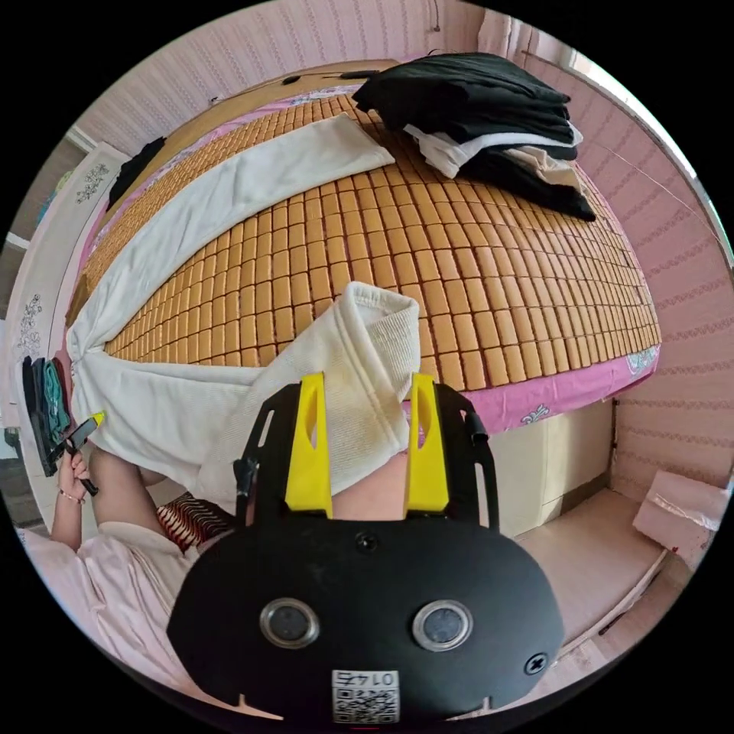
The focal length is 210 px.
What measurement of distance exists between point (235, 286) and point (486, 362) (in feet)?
0.932

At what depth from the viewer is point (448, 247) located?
0.631ft

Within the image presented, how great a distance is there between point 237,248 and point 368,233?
0.549 feet

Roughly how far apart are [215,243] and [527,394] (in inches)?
16.76

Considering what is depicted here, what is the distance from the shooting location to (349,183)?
0.208 meters

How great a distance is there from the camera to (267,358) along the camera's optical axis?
0.203 metres

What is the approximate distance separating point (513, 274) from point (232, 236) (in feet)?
1.136

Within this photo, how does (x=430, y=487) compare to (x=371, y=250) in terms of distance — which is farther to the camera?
(x=371, y=250)

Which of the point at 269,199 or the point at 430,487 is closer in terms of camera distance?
the point at 430,487

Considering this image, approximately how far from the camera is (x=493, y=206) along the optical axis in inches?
7.58

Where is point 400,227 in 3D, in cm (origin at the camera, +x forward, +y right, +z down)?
(20.1, 3.4, -15.9)

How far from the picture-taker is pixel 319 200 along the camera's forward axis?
210 mm

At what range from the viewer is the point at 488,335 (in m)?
0.183

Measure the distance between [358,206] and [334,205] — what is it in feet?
0.096

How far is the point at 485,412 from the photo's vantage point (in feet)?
0.617

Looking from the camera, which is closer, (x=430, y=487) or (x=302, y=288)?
(x=430, y=487)

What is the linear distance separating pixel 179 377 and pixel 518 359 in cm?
37.7

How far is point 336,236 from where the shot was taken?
0.206 m

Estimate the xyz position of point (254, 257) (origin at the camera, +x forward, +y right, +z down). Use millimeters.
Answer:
(211, -136, -137)

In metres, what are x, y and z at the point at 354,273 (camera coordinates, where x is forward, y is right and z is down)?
(0.200, -0.014, -0.100)

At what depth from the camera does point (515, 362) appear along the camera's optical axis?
0.178 meters
